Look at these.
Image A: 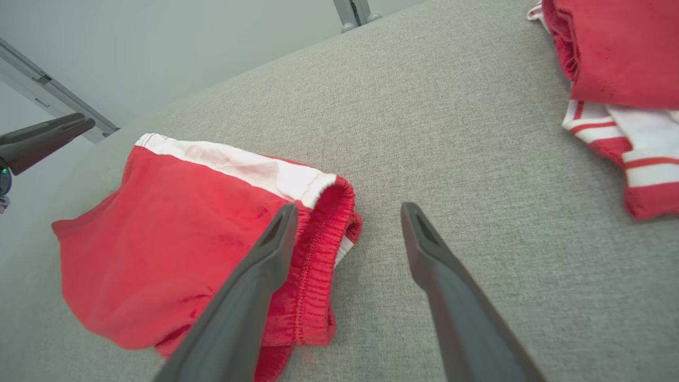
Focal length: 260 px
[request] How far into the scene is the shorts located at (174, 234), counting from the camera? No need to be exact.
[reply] 198 mm
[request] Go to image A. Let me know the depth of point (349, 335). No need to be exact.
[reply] 142 mm
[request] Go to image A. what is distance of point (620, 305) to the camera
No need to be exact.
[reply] 105 mm
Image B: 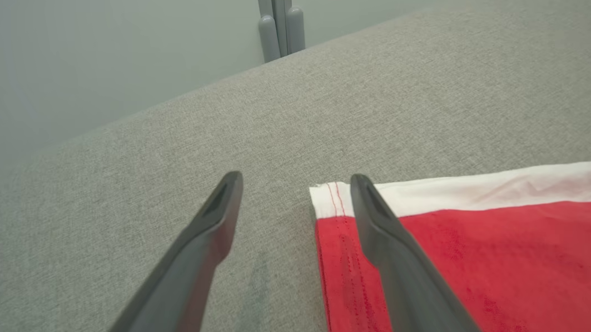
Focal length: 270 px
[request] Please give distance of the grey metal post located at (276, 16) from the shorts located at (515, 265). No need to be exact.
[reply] 637 mm
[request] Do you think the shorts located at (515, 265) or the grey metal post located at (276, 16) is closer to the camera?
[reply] the shorts
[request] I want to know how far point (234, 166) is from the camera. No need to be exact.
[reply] 202 mm
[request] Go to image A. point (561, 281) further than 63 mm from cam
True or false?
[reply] true
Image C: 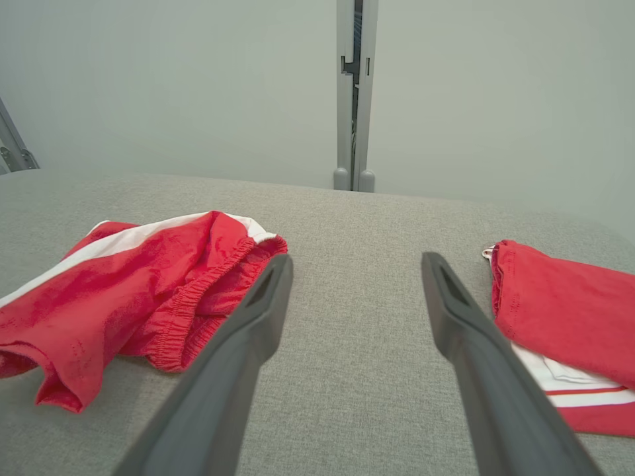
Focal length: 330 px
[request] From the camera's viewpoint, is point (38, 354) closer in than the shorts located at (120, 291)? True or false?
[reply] true
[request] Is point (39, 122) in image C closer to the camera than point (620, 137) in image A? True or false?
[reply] false
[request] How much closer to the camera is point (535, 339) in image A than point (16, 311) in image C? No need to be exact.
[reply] 121 mm
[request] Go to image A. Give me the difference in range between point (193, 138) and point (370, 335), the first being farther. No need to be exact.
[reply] 187 mm
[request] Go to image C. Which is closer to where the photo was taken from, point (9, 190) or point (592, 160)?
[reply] point (9, 190)
